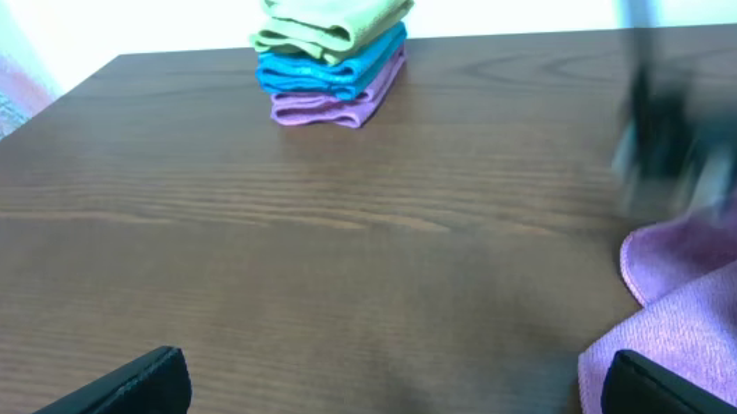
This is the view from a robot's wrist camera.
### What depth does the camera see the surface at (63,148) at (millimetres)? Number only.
501

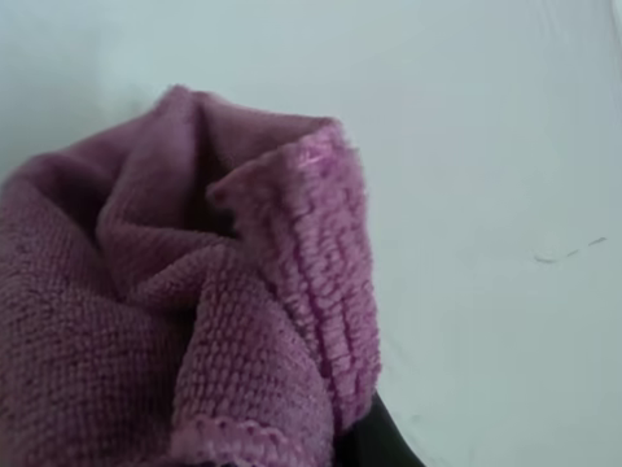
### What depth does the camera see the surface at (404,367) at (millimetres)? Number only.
318

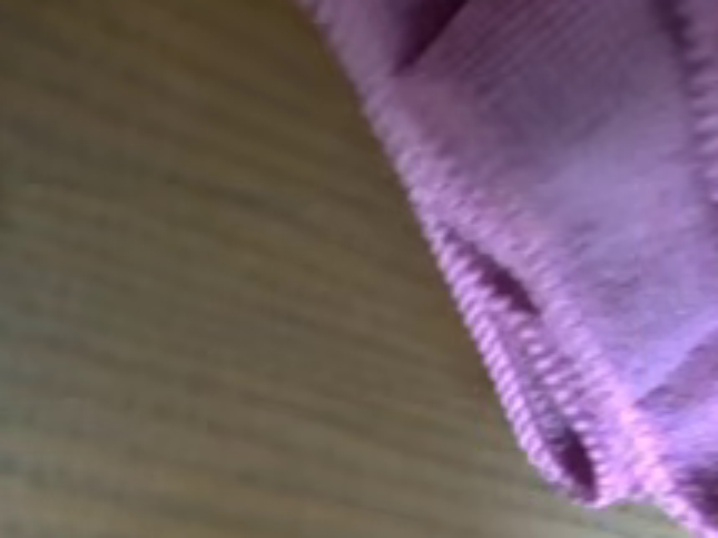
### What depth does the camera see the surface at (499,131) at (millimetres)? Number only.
113

